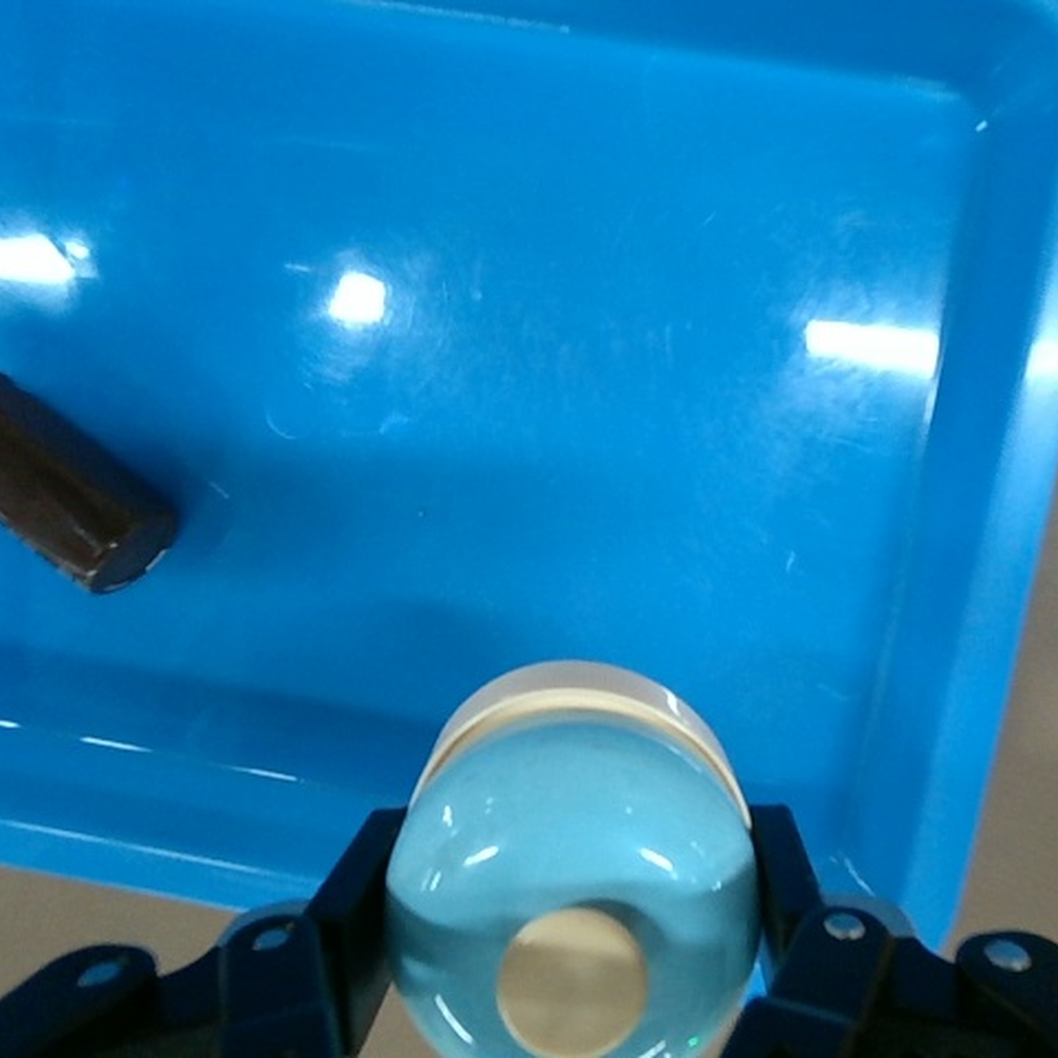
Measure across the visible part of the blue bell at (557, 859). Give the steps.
Actual size ≈ 5.5 cm
Opposite edges: (391, 859), (754, 859)
Apparent size = 754 − 391 = 363 px
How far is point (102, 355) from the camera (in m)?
0.242
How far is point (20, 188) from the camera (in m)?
0.237
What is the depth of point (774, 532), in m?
0.233
